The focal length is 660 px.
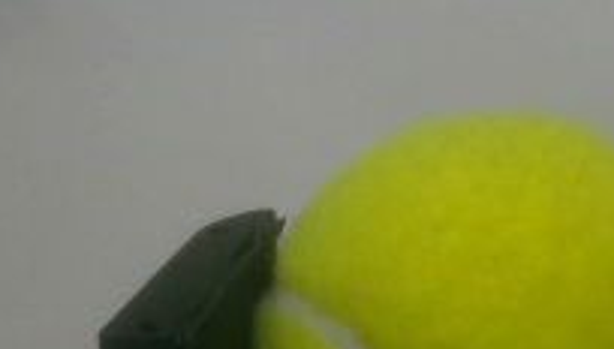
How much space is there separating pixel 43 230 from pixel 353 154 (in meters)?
0.097

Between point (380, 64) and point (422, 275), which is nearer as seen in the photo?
point (422, 275)

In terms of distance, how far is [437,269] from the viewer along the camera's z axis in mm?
68

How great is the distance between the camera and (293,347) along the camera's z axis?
0.077 meters

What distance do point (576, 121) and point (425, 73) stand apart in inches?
2.32

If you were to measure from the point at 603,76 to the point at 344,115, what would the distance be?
0.326 feet

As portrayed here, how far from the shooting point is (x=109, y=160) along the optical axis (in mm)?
232

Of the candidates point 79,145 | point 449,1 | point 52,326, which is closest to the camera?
point 52,326

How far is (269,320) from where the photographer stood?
0.082 m

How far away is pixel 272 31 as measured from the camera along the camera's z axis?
0.886ft

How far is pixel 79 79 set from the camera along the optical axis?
0.855 ft

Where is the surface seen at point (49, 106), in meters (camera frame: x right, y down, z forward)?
(-0.088, -0.023, 0.252)

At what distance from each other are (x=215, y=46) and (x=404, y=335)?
216 millimetres

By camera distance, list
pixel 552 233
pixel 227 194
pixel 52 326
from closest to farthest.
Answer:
pixel 552 233 → pixel 52 326 → pixel 227 194

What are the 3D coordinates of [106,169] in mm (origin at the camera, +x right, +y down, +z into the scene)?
(-63, -1, 230)

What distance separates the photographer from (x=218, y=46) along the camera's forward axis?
267 millimetres

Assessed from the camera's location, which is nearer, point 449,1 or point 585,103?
point 585,103

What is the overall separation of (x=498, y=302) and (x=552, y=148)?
0.023 meters

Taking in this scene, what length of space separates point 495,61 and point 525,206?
189mm

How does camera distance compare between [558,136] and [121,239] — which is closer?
[558,136]

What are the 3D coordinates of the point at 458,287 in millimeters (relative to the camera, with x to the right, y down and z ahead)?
(16, 12, 67)

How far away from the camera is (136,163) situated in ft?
0.754

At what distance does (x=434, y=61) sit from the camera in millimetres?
249
